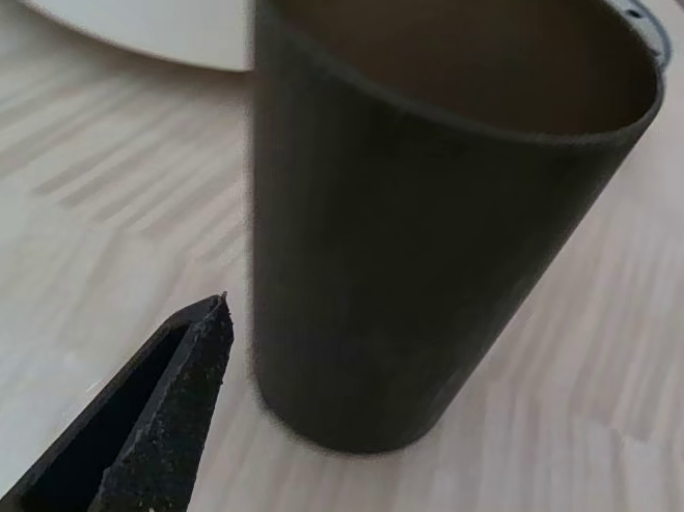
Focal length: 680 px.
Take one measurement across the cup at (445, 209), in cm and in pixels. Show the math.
Real span ≈ 7.1 cm
Edges: (250, 209), (589, 209)
Span in the image = 589 − 250 = 339 px
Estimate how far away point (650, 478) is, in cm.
22.3
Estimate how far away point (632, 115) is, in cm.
13.1
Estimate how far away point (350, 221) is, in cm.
12.9
